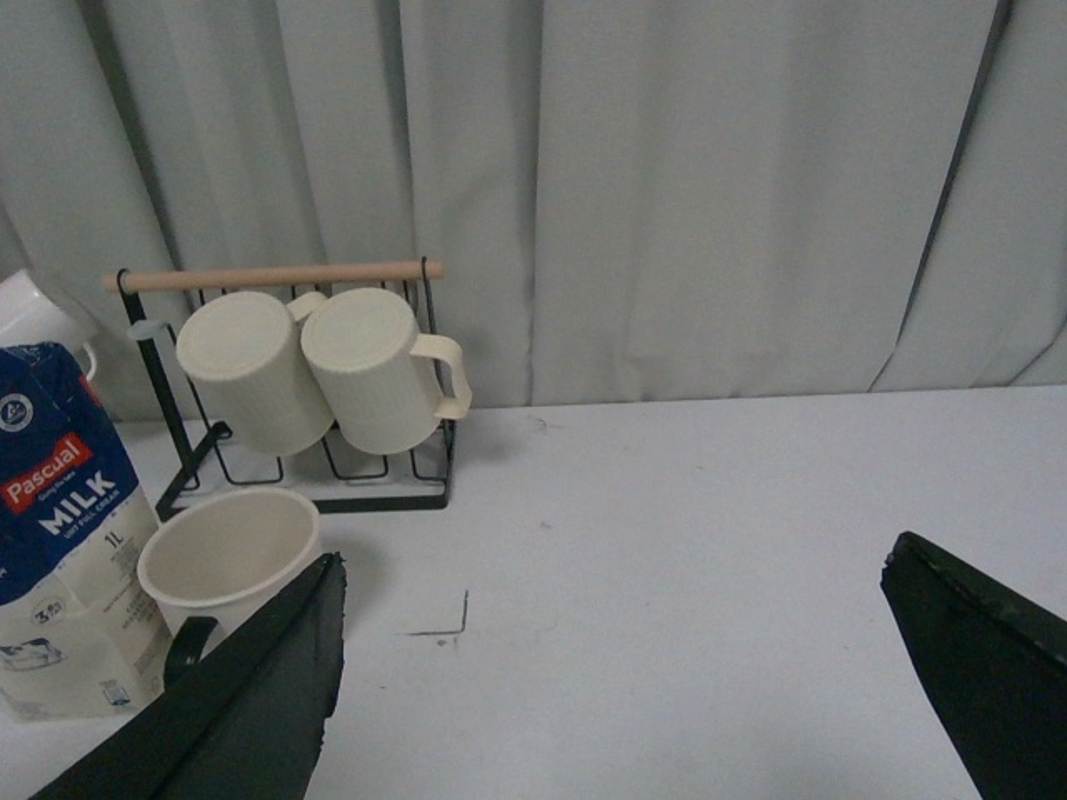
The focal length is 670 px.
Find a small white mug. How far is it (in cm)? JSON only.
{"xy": [227, 554], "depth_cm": 40.7}
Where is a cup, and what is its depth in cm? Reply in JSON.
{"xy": [369, 354], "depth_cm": 41.7}
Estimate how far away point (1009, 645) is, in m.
0.07
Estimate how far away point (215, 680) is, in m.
0.07
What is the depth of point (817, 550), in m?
0.47
